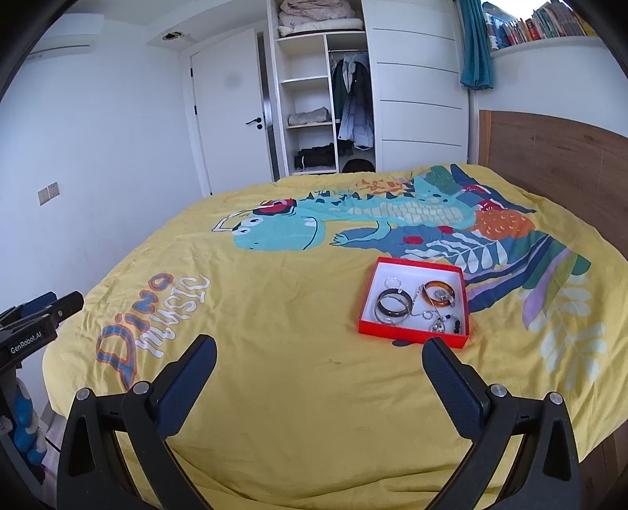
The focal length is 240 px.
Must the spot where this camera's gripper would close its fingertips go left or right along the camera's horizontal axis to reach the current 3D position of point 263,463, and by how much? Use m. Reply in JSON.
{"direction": "left", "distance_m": 0.077}

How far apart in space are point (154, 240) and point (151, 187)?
1131mm

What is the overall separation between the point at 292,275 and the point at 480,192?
0.84m

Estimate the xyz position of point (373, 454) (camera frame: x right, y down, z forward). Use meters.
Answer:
(0.072, 0.246, 0.245)

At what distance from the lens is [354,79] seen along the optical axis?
134.2cm

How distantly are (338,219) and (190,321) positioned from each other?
58.3 cm

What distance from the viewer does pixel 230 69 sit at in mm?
1592

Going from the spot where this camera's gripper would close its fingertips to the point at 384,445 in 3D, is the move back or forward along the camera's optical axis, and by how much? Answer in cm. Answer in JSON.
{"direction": "forward", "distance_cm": 12.3}

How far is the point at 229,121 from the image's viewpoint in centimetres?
190.0

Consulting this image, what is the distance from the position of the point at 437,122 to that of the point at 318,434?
1.88 metres

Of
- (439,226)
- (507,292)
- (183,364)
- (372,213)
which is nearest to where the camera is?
(183,364)

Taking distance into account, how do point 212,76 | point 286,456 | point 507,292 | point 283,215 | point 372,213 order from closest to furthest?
1. point 286,456
2. point 507,292
3. point 372,213
4. point 283,215
5. point 212,76

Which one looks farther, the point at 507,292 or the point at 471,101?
the point at 471,101

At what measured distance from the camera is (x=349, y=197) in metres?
1.02

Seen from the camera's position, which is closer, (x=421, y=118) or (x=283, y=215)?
(x=283, y=215)

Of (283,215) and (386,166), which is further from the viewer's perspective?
(386,166)

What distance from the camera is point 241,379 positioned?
0.36 meters

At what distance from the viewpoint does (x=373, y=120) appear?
57.07 inches

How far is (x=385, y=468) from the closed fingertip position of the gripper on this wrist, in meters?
0.26

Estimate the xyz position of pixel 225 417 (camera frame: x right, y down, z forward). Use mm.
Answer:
(-145, 230, 301)

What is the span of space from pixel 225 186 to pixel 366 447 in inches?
101.63

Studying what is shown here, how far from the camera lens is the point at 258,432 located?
282mm

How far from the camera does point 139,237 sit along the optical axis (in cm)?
155.2

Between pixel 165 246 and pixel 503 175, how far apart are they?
5.801 feet

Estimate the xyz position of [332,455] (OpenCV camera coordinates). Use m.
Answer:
(0.017, 0.249, 0.251)

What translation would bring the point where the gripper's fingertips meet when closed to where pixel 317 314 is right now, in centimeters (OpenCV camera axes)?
(-0.5, 5.7, 35.3)

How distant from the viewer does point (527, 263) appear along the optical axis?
1.541 feet
